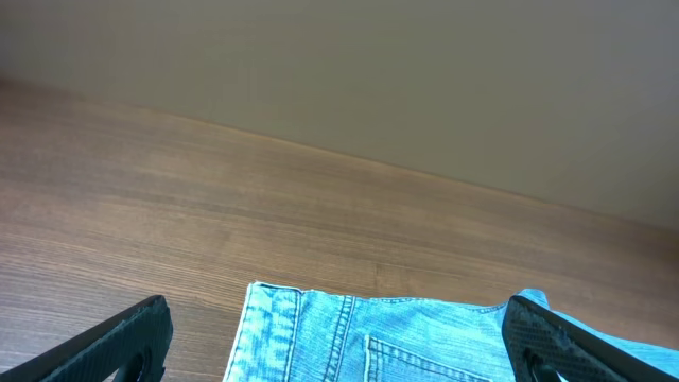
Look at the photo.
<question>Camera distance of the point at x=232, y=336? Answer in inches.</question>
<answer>Roughly 10.6 inches from the viewpoint.</answer>
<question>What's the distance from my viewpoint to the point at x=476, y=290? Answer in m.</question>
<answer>Depth: 0.390 metres.</answer>
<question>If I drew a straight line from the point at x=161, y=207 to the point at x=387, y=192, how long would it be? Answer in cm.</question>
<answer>The distance is about 31.3 centimetres.</answer>
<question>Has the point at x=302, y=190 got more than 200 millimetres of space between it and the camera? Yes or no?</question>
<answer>Yes.</answer>
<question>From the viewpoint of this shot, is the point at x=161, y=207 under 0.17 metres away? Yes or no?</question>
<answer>No.</answer>
